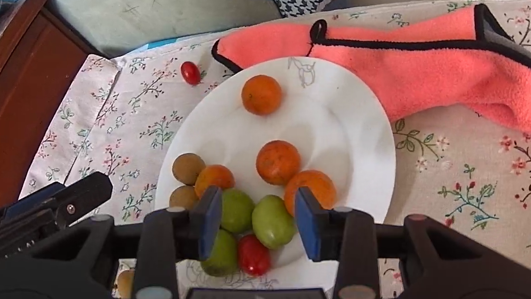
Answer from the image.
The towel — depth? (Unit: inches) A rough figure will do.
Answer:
7 inches
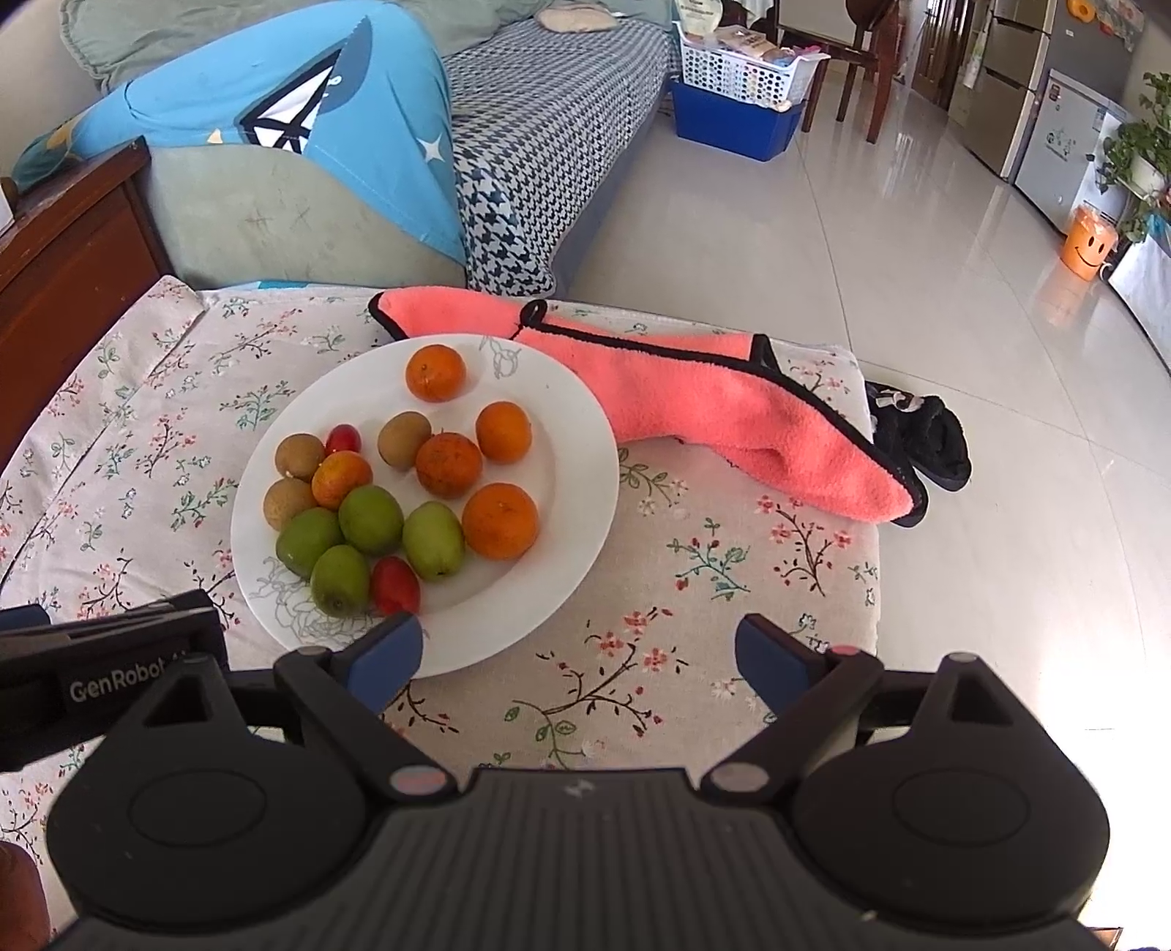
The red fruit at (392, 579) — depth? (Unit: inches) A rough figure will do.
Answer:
9 inches
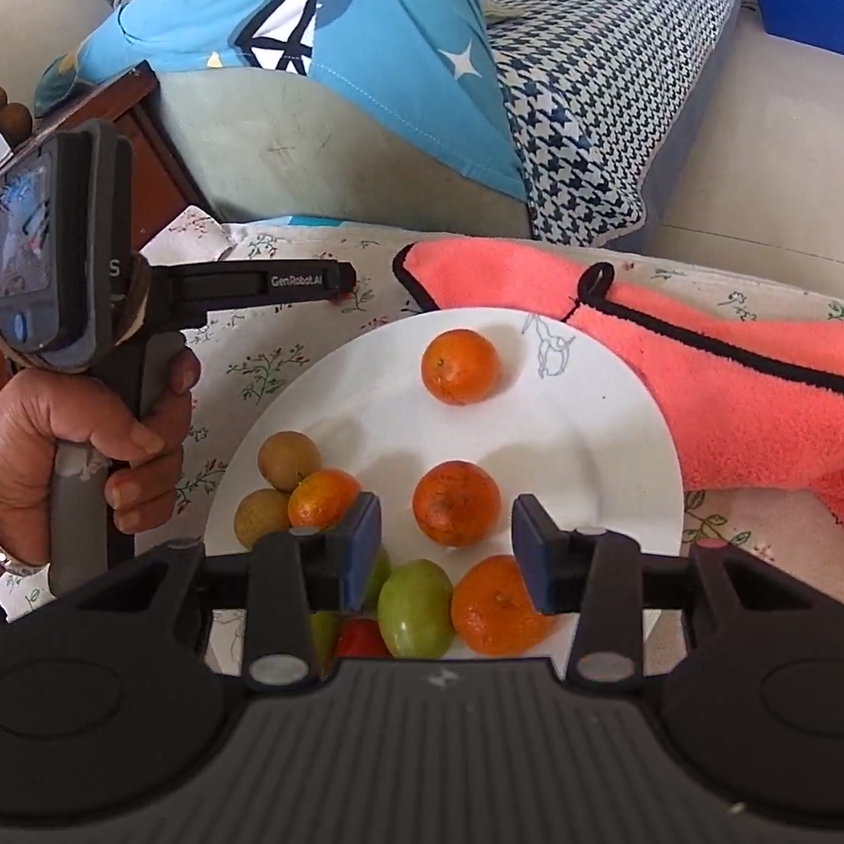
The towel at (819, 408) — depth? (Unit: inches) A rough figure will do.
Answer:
6 inches
